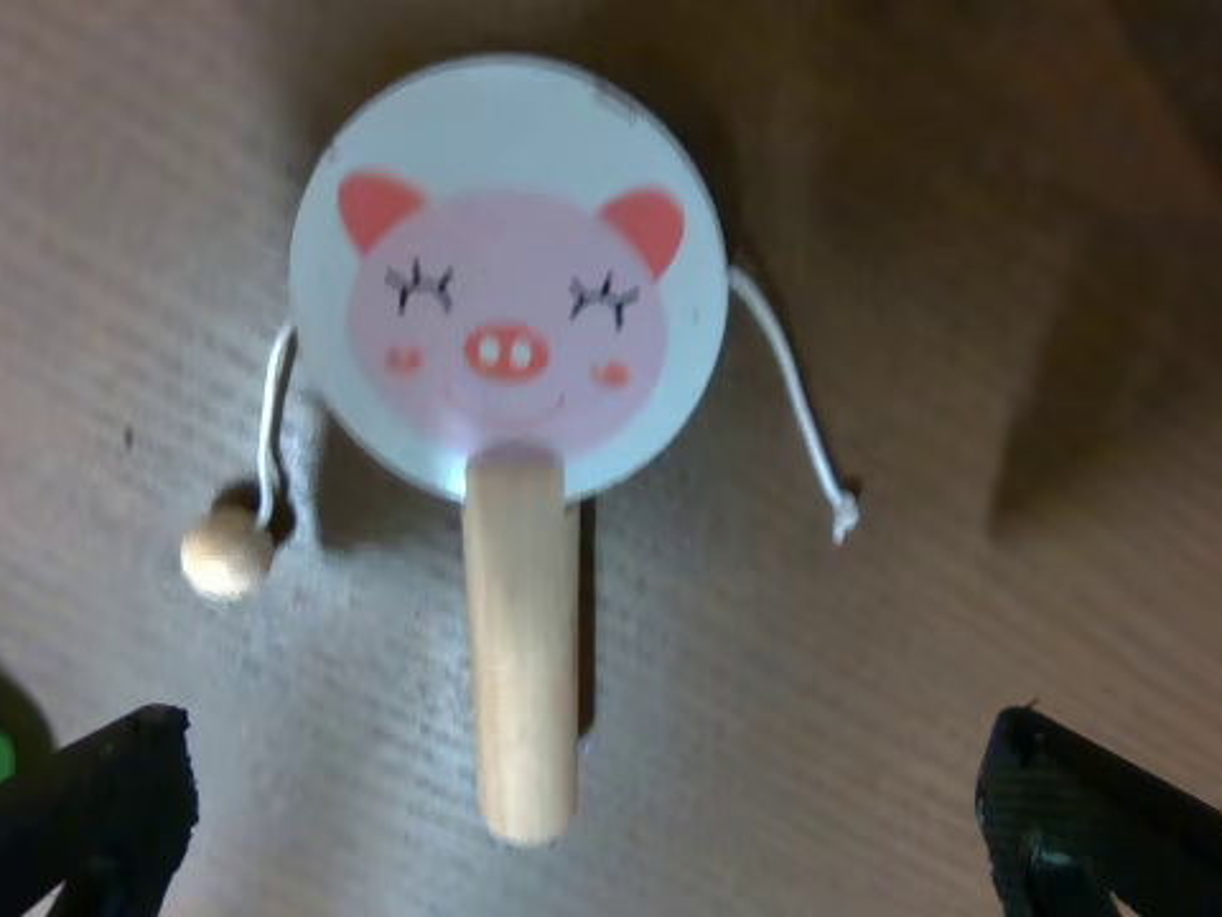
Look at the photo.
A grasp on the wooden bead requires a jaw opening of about 0.012 metres.
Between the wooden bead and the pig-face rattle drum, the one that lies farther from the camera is the wooden bead.
